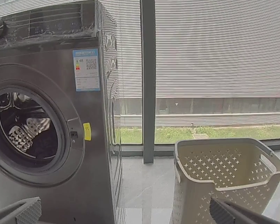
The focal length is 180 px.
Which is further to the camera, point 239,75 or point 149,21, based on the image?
point 239,75

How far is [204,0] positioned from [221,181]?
966 mm

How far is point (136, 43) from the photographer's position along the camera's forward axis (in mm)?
1035

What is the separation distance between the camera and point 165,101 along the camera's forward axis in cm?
114.3

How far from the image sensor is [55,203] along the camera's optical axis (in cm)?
61.6

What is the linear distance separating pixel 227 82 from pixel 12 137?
1.198 metres

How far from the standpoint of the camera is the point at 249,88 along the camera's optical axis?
3.702 feet

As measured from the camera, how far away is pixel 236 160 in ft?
2.453

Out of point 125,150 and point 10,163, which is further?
point 125,150

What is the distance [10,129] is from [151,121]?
0.737m

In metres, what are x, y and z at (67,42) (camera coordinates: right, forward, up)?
(-0.180, 0.417, 0.176)

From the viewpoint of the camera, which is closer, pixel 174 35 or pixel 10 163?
pixel 10 163

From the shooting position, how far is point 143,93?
1014 mm

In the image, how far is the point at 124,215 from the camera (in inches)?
29.88

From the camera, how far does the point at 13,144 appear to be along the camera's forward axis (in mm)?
586

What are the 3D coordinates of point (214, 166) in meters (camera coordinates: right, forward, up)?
(0.327, 0.753, -0.236)

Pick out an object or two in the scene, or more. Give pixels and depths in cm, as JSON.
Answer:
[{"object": "basket", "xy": [226, 183], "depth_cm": 77.4}, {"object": "machine", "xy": [29, 72], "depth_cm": 44.4}]

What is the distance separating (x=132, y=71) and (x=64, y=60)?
2.196ft
